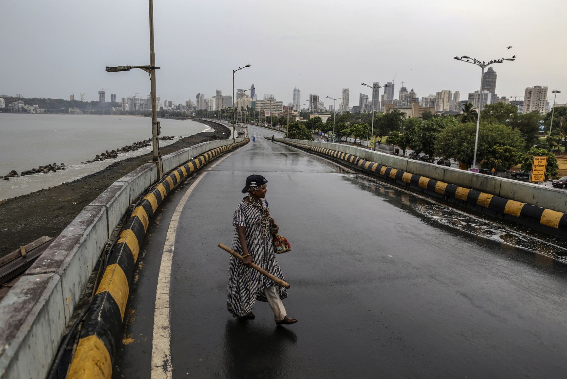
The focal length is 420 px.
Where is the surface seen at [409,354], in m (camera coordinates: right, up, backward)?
(1.14, -1.50, -3.81)

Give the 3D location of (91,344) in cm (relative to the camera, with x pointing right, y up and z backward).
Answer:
(-151, -122, -331)

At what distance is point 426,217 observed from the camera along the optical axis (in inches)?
364

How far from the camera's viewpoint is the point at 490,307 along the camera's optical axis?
4.82m

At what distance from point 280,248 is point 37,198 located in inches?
646

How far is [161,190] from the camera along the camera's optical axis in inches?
413

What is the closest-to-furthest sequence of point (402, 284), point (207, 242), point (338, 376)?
point (338, 376) → point (402, 284) → point (207, 242)

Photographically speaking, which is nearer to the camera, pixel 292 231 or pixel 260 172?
pixel 292 231

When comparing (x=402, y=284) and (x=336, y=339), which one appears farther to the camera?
(x=402, y=284)

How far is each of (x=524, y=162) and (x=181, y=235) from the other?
5968cm

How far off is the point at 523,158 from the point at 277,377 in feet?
202

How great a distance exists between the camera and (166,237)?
714 centimetres

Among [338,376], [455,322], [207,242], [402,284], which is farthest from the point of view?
[207,242]

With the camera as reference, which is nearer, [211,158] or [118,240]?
[118,240]

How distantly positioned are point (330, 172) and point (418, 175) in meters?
5.05

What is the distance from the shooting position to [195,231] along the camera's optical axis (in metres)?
7.57

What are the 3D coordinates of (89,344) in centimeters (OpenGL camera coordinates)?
(-153, -122, -330)

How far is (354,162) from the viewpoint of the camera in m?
19.9

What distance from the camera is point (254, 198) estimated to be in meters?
4.41

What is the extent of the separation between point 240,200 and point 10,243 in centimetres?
527

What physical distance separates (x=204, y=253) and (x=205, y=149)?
18290 millimetres

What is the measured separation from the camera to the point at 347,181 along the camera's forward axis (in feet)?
48.9

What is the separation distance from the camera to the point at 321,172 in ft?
58.2
